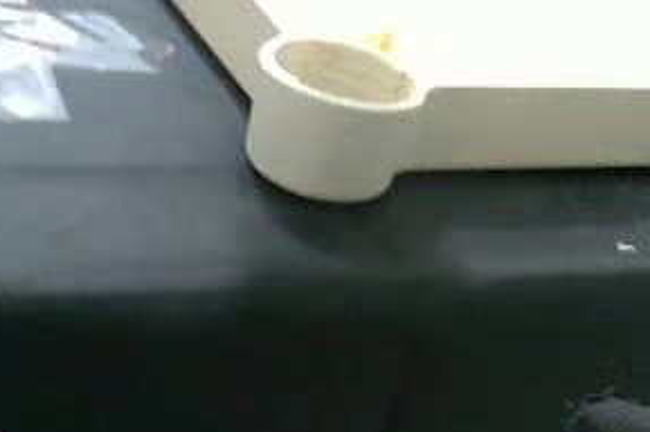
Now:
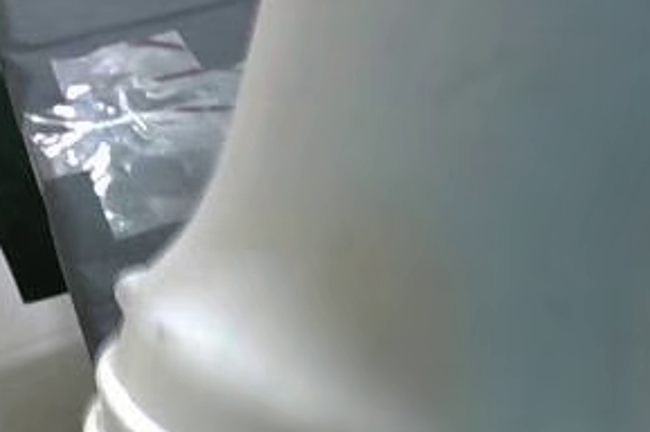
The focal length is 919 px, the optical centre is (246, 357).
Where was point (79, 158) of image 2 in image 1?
out of view
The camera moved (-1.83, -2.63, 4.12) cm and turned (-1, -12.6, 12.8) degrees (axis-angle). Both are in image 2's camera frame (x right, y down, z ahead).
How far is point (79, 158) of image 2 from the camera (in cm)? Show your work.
Match in image 1: out of view, so can't triangulate
Depth by eye ≈ 27.9 cm
